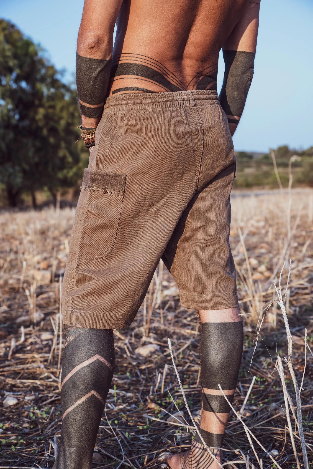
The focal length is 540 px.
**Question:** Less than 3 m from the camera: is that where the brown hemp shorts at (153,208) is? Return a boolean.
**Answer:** True

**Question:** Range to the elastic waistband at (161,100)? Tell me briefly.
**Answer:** Close to 1.46 m.

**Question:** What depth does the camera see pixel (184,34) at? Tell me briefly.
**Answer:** Estimated at 1.50 m.

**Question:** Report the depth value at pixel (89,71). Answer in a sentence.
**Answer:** It's 1.46 m away.

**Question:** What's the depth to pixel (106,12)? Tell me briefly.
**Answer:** Around 1.38 m.

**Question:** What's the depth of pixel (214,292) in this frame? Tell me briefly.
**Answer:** 1.54 m or so.

